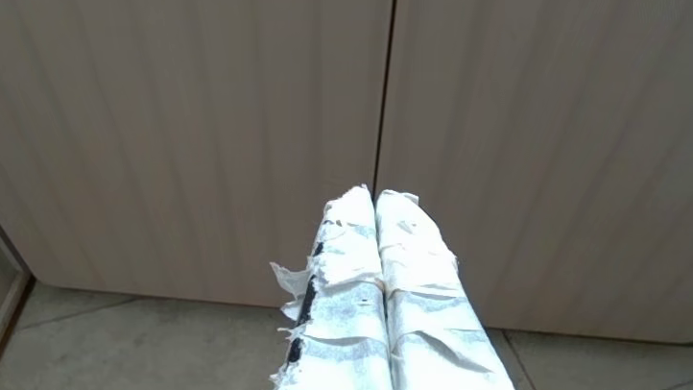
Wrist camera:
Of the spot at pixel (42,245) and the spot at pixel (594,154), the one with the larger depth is the spot at pixel (42,245).
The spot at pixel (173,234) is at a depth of 685 mm.
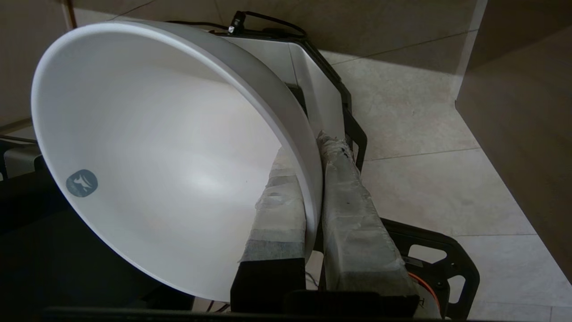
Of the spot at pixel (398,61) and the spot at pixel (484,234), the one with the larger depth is the spot at pixel (484,234).
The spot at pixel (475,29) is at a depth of 730 mm.
